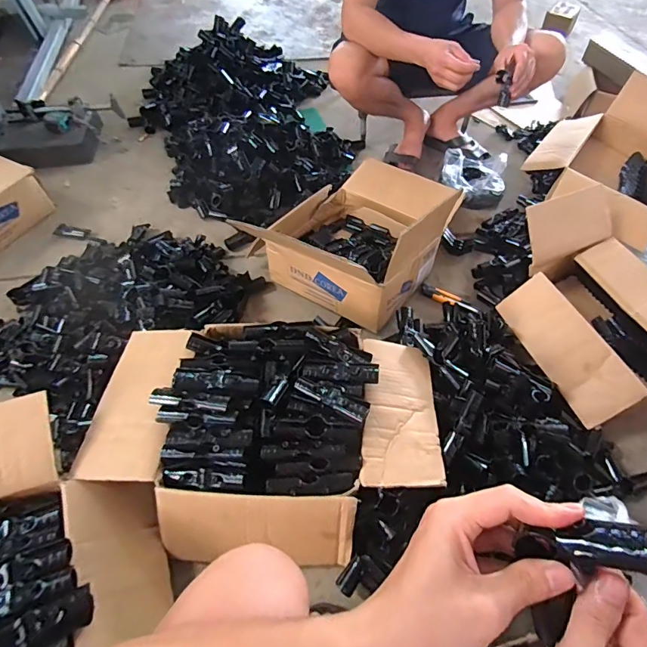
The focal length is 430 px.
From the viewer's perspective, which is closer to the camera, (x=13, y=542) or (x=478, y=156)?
(x=13, y=542)

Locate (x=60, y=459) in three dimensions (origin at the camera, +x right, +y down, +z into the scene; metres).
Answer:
(-0.455, 0.230, 0.845)

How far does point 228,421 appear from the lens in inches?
28.04

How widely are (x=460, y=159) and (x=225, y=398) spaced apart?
989 millimetres

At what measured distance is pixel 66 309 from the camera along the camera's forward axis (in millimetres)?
963

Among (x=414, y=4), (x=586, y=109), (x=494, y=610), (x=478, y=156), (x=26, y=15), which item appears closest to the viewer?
(x=494, y=610)

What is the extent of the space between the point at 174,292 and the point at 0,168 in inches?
23.28

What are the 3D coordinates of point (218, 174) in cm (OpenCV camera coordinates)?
(-29.3, -43.1, 120.7)

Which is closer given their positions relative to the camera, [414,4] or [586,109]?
[414,4]

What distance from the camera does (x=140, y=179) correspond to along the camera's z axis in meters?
1.304

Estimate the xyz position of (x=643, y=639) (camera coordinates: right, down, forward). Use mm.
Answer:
(197, 191, 267)

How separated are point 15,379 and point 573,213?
122.0 cm

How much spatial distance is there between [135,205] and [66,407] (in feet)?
2.008

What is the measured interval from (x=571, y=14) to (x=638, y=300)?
203.8cm

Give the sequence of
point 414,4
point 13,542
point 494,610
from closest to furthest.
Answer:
point 494,610 < point 13,542 < point 414,4

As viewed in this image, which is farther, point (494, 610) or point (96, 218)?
point (96, 218)

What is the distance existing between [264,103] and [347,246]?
2.554 feet

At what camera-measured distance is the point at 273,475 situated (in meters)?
0.699

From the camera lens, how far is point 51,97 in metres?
1.570

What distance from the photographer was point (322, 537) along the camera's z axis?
0.721m

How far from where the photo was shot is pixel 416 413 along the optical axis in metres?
0.774

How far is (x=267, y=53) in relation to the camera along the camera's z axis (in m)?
1.667

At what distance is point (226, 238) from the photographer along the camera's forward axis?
1.163 m
